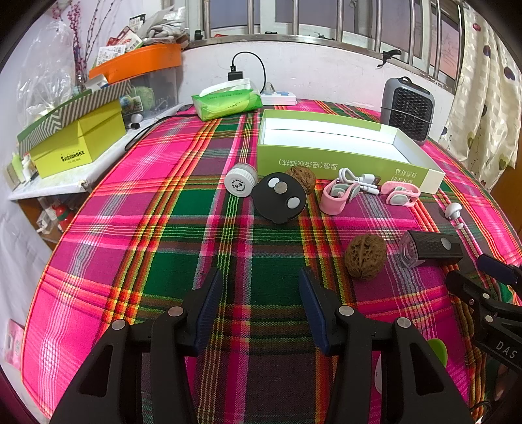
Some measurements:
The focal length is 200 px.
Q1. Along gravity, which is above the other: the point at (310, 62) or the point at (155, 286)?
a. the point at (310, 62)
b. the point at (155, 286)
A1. a

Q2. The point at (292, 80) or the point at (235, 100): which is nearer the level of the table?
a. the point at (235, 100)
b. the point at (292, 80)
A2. a

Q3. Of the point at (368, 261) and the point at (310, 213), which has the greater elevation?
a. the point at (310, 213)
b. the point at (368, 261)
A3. b

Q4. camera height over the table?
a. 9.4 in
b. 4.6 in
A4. b

